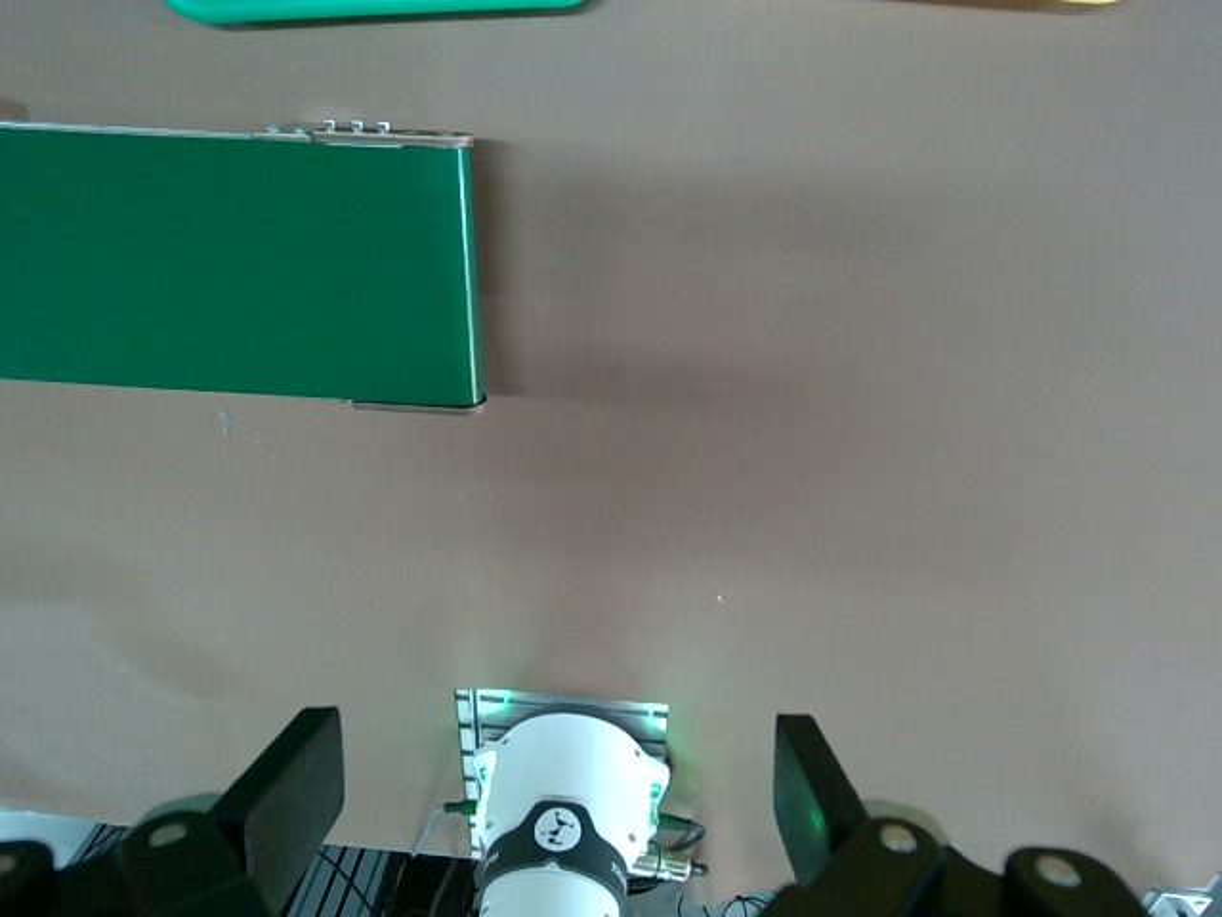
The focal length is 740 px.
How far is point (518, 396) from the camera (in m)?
0.53
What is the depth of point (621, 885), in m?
0.58
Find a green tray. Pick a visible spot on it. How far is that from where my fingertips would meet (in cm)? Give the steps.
Where the fingertips would meet: pixel (567, 730), depth ≈ 16.4 cm
Green tray: pixel (294, 258), depth ≈ 41.7 cm
Forward = object depth - fingertip depth = 41.7 - 16.4 = 25.3 cm
Right of the fingertips ≈ -17.1 cm
Down from the fingertips ≈ -17.5 cm
Straight-line distance = sqrt(forward^2 + right^2 + down^2) = sqrt(25.3^2 + (-17.1)^2 + (-17.5)^2) = 35.2 cm
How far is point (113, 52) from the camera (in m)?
0.43
